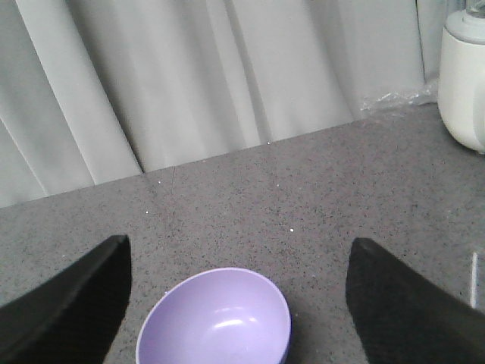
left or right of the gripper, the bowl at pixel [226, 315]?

left

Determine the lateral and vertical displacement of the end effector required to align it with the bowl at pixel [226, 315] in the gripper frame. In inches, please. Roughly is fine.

1 left and 8 down

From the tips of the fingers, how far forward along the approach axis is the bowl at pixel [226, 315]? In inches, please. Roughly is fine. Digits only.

8

